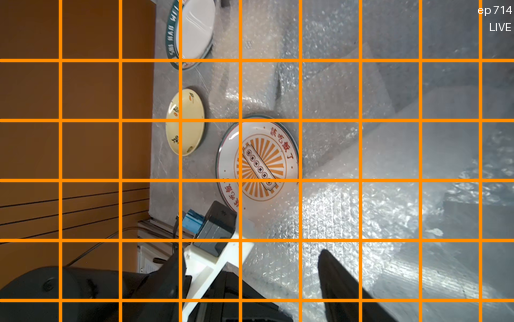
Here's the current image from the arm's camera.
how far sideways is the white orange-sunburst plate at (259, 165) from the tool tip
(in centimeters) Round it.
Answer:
Right: 1 centimeter.
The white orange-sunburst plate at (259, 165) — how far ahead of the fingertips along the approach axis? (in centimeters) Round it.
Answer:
Approximately 24 centimeters.
